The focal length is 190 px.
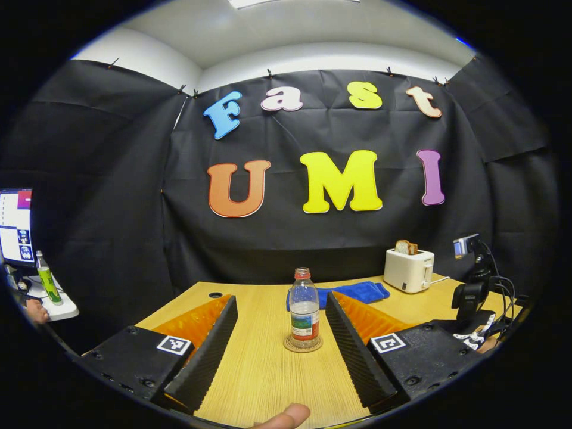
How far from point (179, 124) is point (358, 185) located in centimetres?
100.9

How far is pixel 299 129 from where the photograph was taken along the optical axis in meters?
0.776

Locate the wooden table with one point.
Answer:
[261,369]

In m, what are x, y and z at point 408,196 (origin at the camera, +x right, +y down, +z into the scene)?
(0.526, -0.090, 0.685)

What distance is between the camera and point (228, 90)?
2.876 feet

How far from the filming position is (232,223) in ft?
2.413

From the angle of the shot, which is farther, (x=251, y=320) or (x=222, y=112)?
(x=222, y=112)

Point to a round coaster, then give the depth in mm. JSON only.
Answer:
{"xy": [302, 344], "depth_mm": 292}

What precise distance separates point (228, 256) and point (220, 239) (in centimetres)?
8.5

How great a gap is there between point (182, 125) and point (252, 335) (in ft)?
3.685

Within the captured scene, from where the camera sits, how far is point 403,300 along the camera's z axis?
18.33 inches

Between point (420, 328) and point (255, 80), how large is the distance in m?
1.313

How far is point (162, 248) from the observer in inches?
27.14

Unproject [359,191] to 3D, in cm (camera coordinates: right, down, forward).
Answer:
(29.9, -10.6, 72.0)

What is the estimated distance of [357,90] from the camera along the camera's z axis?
774 millimetres

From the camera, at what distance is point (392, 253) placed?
0.635 meters

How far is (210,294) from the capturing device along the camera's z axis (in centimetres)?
58.2

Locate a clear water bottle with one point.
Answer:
(304,306)

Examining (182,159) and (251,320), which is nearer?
(251,320)

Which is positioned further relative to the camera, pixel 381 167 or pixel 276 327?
pixel 381 167
